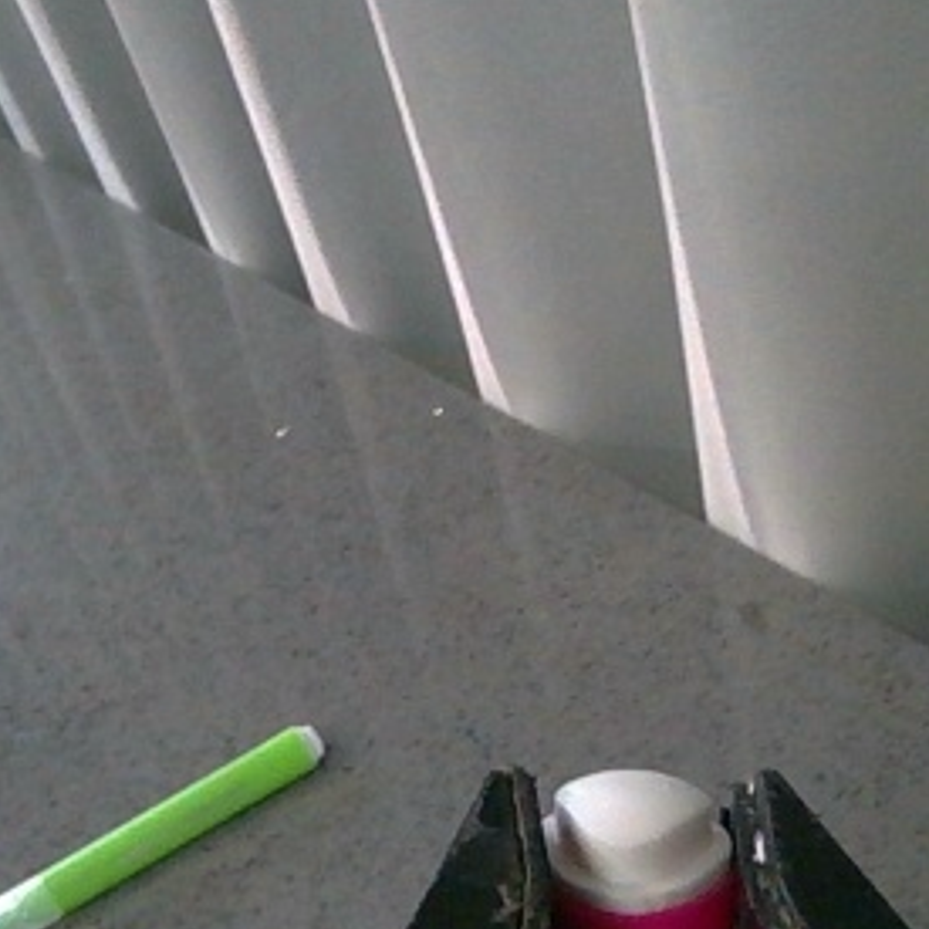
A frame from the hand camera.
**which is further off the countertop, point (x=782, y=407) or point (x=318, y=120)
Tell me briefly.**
It's point (x=318, y=120).

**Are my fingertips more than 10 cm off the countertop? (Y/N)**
Y

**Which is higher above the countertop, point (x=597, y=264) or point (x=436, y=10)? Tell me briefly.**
It's point (x=436, y=10).

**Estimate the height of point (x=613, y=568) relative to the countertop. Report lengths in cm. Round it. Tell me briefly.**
Its height is 0 cm.

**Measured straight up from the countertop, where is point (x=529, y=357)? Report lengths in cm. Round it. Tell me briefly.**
Its height is 3 cm.

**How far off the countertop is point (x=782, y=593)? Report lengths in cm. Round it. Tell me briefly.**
Its height is 0 cm.

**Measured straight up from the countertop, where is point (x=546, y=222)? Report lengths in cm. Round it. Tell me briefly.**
Its height is 10 cm.

